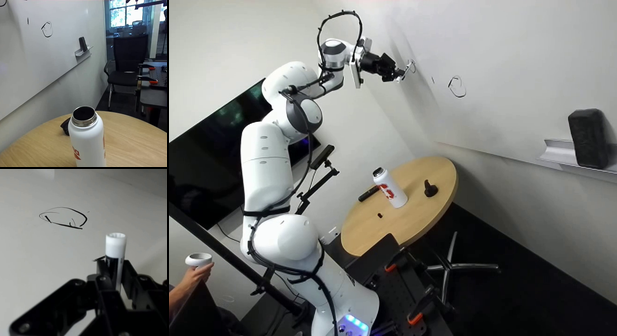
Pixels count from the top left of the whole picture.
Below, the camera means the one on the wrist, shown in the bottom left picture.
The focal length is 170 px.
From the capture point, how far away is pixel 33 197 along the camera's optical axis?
0.41 meters

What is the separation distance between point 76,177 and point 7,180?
206 mm

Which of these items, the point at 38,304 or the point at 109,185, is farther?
the point at 109,185

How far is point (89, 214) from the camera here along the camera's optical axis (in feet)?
1.25

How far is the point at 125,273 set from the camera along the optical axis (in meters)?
0.15

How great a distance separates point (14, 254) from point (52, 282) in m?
0.08

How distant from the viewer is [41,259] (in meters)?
0.26

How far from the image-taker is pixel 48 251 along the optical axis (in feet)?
0.91

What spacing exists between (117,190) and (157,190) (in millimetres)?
175

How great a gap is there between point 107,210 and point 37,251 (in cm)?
20.9

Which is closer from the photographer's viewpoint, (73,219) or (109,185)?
(73,219)

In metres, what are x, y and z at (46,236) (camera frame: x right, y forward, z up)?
(-0.067, 0.307, 0.029)

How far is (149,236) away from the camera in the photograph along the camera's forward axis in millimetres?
348

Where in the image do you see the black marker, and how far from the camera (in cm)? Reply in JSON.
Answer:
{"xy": [116, 245], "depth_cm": 14.5}

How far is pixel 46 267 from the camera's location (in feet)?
0.83

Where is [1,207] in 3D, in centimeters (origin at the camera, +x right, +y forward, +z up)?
(-17.7, 36.4, 9.7)

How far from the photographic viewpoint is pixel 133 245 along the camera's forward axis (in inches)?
12.49

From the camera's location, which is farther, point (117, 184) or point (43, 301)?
point (117, 184)
